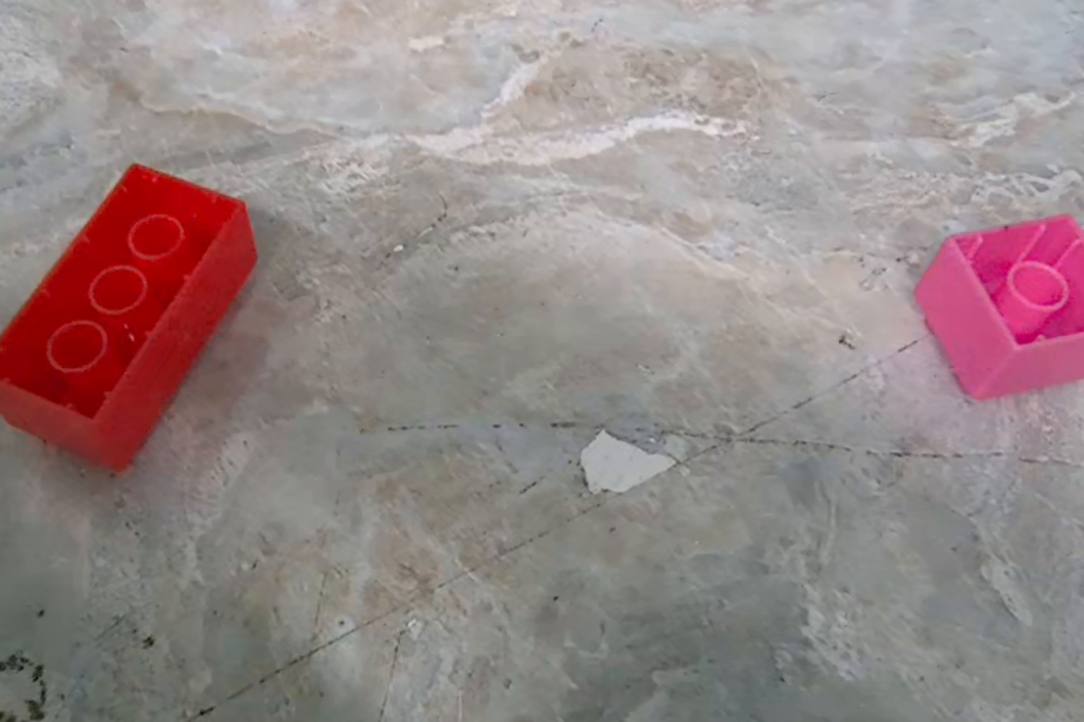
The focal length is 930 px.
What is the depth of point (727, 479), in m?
0.214
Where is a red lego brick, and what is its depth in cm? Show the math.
Position in the image: (82, 374)
Edge pixels: (40, 437), (199, 187)
Apparent span = √((199 - 40)² + (437 - 187)²) = 296 px
Real span ≈ 6.6 cm
Depth = focal length × real span / apparent span = 930 × 6.6 / 296 = 20.7 cm
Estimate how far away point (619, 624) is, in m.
0.197
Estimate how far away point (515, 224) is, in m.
0.249
